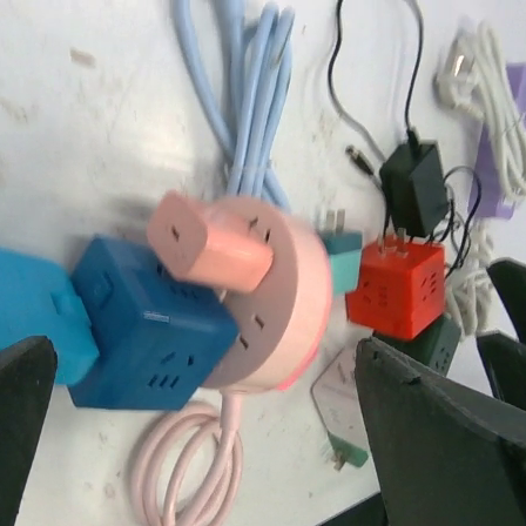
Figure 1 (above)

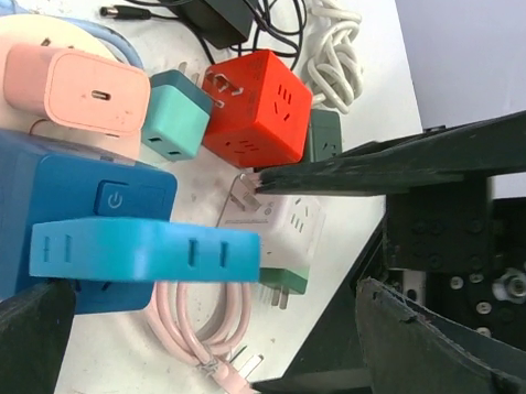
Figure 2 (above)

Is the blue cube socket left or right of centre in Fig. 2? left
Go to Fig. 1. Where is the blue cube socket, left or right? left
